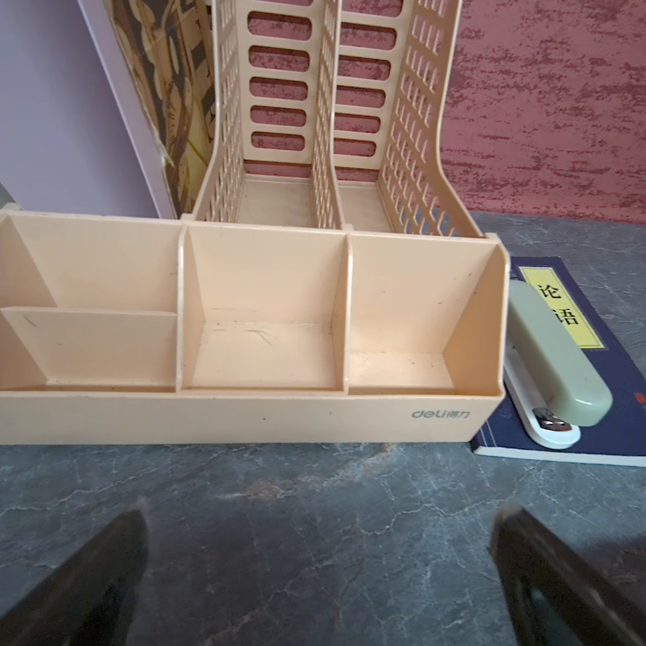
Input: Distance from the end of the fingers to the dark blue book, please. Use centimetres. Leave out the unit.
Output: 22.9
